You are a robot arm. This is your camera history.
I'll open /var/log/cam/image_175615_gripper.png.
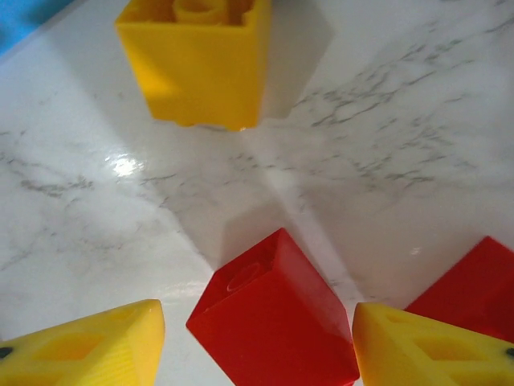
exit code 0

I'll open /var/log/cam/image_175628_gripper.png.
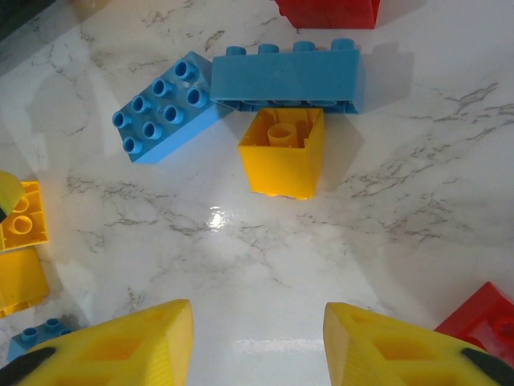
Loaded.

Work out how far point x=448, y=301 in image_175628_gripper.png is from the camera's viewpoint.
approximately 13.8 cm
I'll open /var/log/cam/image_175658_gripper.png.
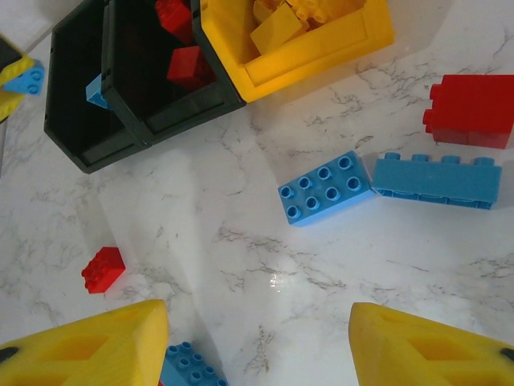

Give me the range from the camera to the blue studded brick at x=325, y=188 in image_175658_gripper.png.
approximately 22.5 cm
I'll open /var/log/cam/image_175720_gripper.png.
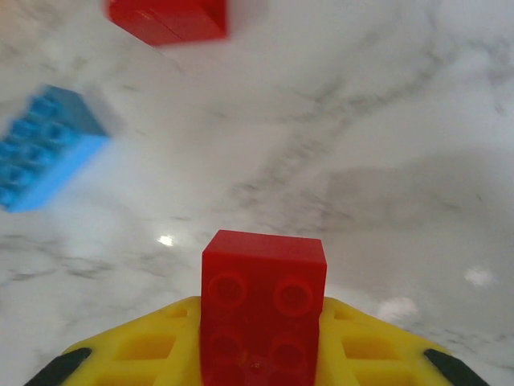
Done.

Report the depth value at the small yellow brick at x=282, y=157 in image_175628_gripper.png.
approximately 13.3 cm
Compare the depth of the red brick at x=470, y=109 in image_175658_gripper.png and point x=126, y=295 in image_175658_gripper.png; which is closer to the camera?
the red brick at x=470, y=109 in image_175658_gripper.png
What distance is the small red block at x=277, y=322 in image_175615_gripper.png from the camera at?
approximately 8.7 cm
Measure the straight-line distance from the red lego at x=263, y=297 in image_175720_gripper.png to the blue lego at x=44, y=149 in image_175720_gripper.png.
approximately 13.2 cm
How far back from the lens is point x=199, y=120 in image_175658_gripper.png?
approximately 29.0 cm
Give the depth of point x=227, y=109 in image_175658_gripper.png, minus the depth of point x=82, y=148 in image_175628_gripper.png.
5.4 cm
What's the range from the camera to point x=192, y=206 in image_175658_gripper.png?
approximately 31.9 cm
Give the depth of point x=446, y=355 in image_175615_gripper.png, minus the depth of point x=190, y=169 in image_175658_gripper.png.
-26.0 cm
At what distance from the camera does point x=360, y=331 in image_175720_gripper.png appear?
approximately 7.1 cm
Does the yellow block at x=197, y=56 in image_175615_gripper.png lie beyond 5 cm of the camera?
yes
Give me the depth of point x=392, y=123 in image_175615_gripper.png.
approximately 9.5 cm
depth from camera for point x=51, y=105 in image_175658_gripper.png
approximately 36.3 cm
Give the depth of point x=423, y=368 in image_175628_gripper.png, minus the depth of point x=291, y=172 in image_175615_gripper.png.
-4.6 cm
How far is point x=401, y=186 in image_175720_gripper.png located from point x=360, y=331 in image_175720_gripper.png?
approximately 8.0 cm
